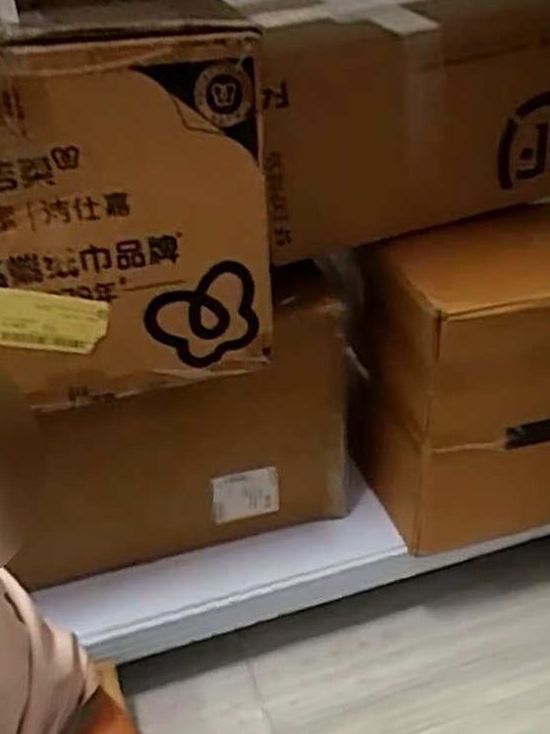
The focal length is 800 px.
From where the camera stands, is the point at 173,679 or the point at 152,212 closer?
the point at 152,212

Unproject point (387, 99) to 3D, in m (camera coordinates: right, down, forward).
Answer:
(0.132, -0.300, 0.957)

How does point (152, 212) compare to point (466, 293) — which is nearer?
point (152, 212)

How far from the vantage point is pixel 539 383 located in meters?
0.886

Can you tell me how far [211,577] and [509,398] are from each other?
44.7 cm

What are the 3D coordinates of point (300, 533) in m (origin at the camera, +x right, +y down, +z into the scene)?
(0.036, 0.230, 1.083)

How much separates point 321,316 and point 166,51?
0.354 metres

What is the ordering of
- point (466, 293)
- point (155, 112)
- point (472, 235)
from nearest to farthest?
point (155, 112)
point (466, 293)
point (472, 235)

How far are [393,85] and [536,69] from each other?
157 mm

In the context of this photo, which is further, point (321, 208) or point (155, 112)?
point (321, 208)

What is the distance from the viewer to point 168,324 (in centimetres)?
78.2

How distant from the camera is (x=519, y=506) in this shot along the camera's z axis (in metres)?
1.019

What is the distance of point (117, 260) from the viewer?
742 mm

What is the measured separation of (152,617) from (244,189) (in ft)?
1.776

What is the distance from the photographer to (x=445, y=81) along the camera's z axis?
91.4cm

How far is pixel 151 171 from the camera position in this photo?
710mm

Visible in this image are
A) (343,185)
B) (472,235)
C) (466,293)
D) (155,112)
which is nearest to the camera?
(155,112)

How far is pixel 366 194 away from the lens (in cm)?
106.3

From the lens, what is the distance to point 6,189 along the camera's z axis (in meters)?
0.693

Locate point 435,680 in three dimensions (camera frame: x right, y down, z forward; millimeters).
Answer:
(218, 424, 1022)

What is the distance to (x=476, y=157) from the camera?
98.3 cm

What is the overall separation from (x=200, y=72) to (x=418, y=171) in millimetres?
398

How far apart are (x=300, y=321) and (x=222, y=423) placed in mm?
154
